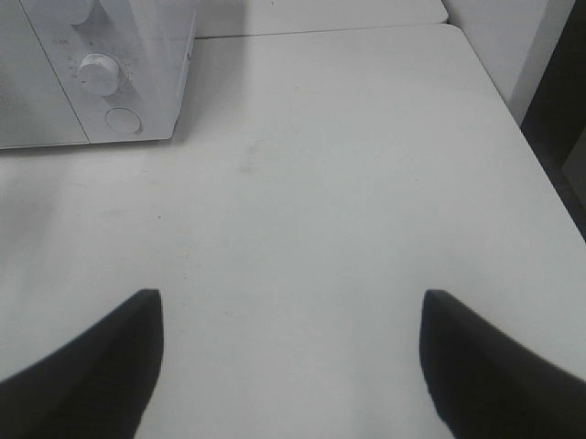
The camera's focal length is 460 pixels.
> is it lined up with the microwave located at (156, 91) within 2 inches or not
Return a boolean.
False
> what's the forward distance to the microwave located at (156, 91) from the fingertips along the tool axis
Around 15.1 inches
